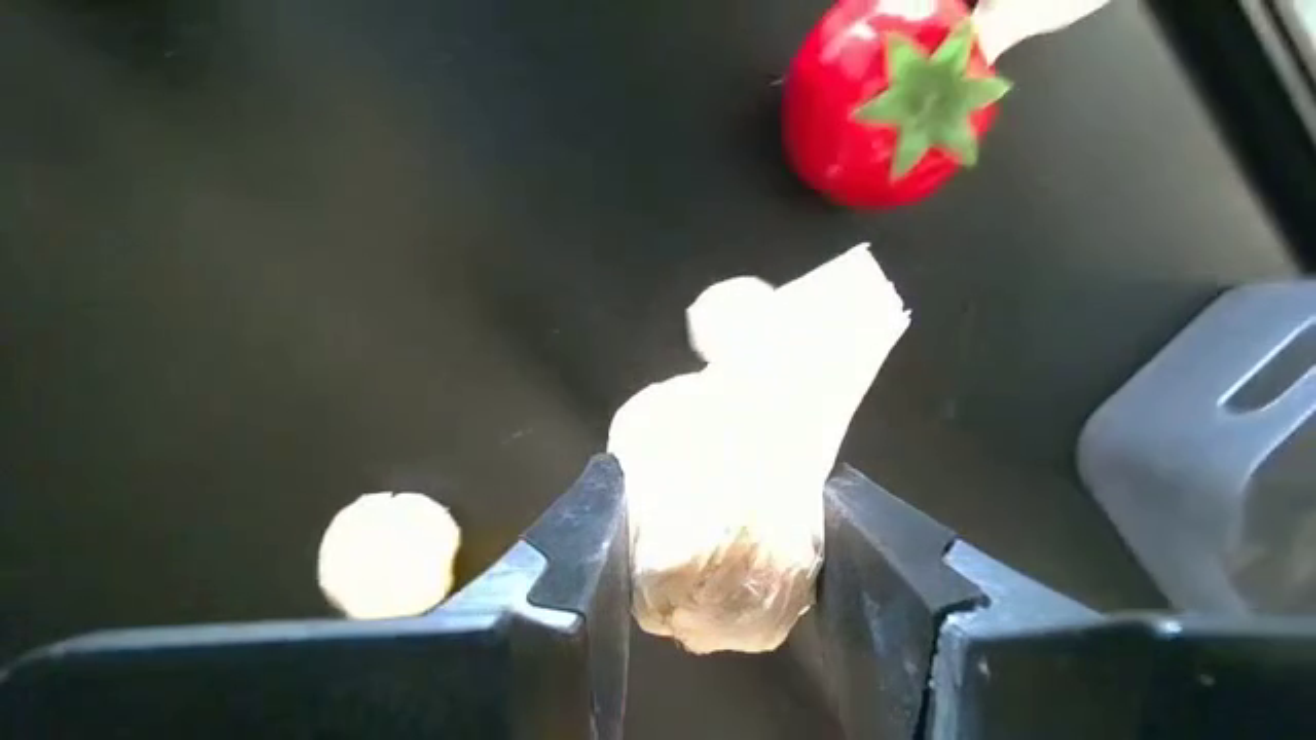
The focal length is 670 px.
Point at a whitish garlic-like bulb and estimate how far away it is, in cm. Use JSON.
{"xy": [391, 543], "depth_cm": 22.8}
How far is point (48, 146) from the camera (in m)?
0.217
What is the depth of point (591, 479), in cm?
9.2
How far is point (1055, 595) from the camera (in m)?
0.063
